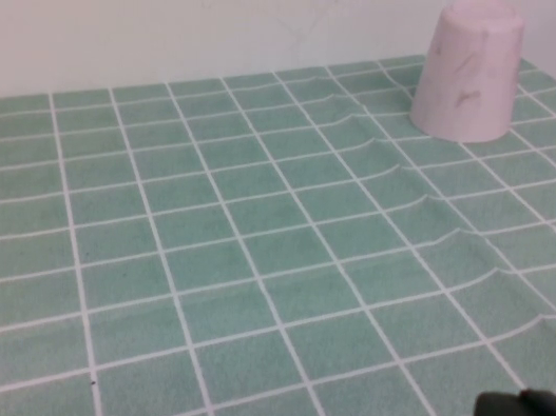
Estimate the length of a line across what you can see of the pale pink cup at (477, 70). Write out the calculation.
Real size ≈ 6.3 cm
Edges: (425, 61), (517, 78)
Size in pixels = sqrt((517 - 425)^2 + (78 - 61)^2) = 94 px
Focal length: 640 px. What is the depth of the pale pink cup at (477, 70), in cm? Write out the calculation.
Depth = focal length * real size / size in pixels = 640 * 6.3 / 94 = 42.9 cm
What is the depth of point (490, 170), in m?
0.427
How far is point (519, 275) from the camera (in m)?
0.348
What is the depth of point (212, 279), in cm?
33.5
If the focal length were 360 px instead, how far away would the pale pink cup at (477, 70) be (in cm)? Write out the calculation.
Depth = focal length * real size / size in pixels = 360 * 6.3 / 94 = 24.1 cm
